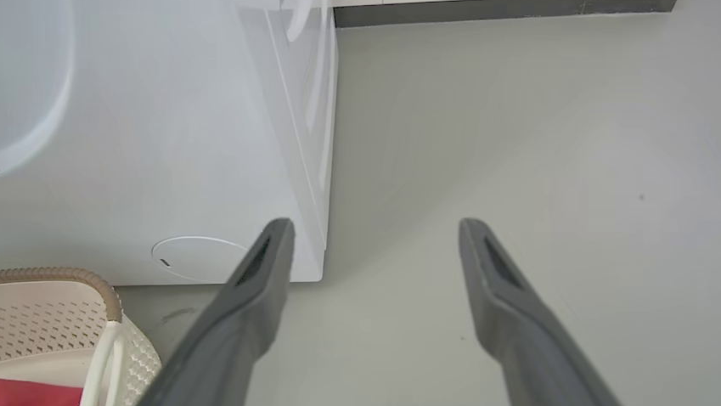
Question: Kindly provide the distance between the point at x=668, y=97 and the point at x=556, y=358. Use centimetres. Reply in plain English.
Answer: They're about 80.1 cm apart.

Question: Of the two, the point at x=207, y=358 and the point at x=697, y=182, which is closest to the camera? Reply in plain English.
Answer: That would be the point at x=207, y=358.

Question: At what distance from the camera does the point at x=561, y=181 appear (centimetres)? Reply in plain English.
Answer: Maybe 59.4 cm.

